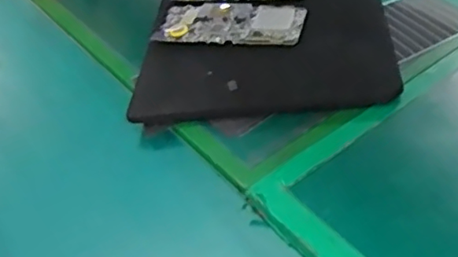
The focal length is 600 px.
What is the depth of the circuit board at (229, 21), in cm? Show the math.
Edge pixels: (163, 21), (303, 25)
True size ~ 14.9 cm
Size in pixels = sqrt((303 - 163)**2 + (25 - 21)**2) = 140 px
Depth = focal length * true size / size in pixels = 600 * 14.9 / 140 = 63.9 cm
